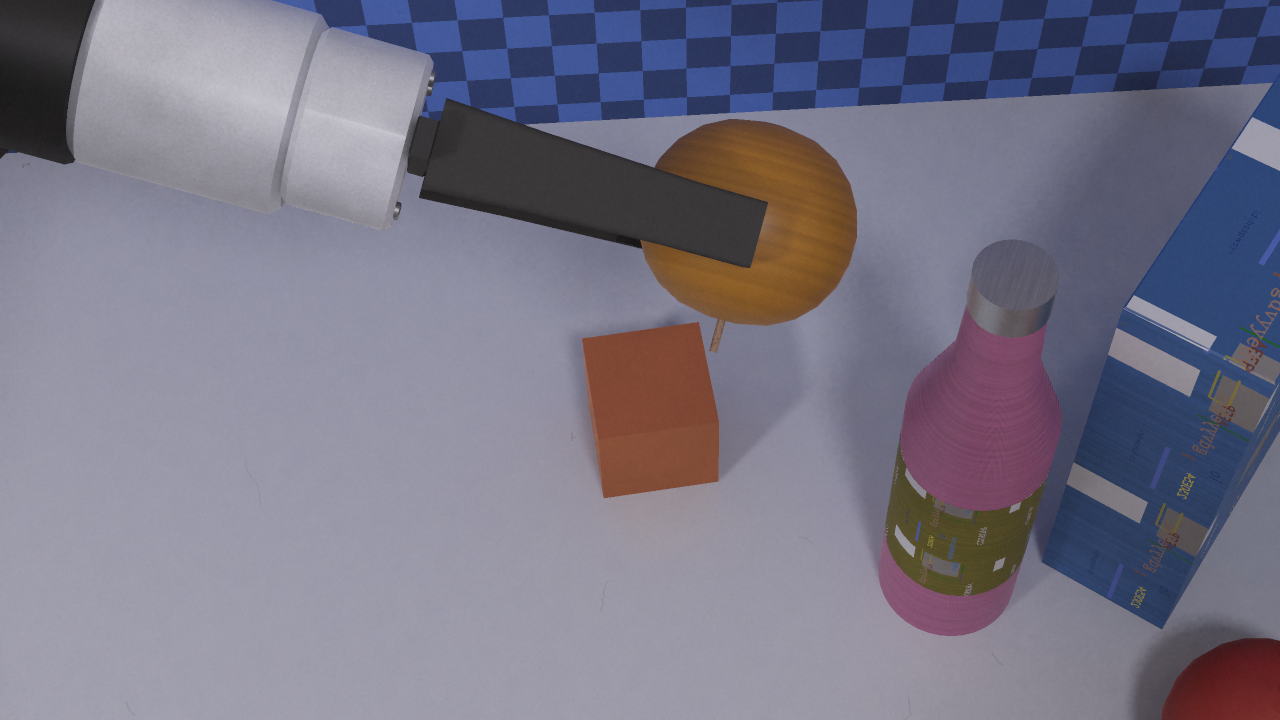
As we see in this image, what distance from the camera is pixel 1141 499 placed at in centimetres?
78.6

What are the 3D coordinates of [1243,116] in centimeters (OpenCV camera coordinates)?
(31.0, -12.5, 100.5)

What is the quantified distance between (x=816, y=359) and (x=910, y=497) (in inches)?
6.54

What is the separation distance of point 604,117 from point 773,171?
45.3 cm

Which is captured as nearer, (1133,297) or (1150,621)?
(1133,297)

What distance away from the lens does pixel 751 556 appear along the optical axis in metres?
0.877

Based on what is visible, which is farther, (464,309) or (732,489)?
(464,309)

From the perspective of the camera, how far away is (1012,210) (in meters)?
0.977

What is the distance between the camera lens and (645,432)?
851 mm

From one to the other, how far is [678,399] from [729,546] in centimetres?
7.3

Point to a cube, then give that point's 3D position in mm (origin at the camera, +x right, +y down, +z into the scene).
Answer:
(652, 409), at (5, 22, 858)

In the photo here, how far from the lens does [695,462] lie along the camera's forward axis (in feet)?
2.887

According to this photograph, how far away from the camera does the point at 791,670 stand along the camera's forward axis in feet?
2.778

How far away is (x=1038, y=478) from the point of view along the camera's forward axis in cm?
75.2

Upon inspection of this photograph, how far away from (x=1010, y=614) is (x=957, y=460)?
150 millimetres

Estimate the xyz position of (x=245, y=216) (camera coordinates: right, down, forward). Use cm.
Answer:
(-19.9, -7.3, 98.8)

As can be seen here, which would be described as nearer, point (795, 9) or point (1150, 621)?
point (1150, 621)

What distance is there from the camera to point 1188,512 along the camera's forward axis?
0.772 m
